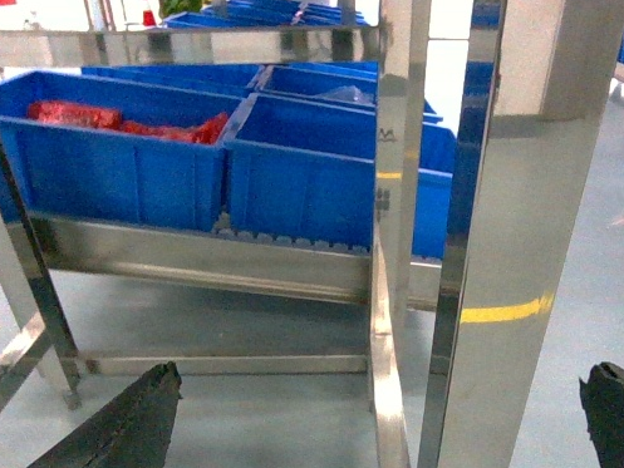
depth of the point at (242, 170)
(in mm)
=> 870 millimeters
The point at (202, 164) is how far from the camera? (in mm)
=> 866 millimeters
Estimate the camera's range to the point at (183, 223). (in mm)
=> 926 millimeters
Depth reading at the point at (137, 213)? (in mm)
=> 915 millimeters
